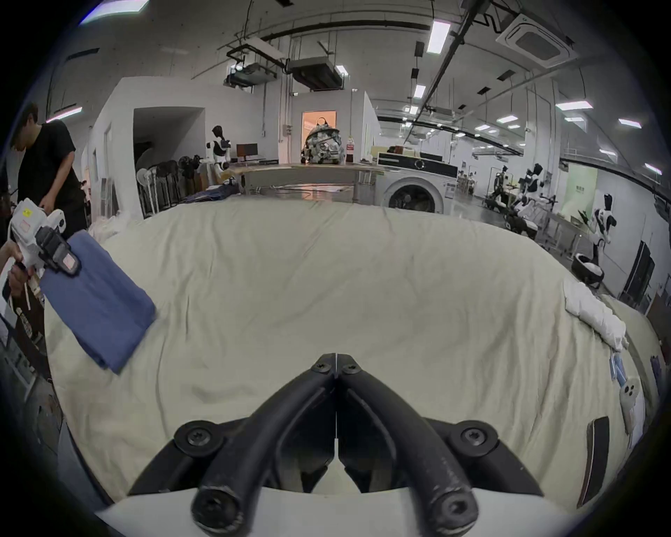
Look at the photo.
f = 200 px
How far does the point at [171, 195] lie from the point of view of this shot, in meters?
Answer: Around 3.486 meters.
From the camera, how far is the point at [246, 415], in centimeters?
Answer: Around 15.4 centimeters.
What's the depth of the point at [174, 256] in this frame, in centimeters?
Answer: Approximately 39.2 centimeters.
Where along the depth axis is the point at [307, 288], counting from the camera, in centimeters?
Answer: Roughly 33.6 centimeters.
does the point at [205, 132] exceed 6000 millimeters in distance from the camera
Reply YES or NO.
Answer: NO
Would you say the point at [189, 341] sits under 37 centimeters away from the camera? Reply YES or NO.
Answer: YES
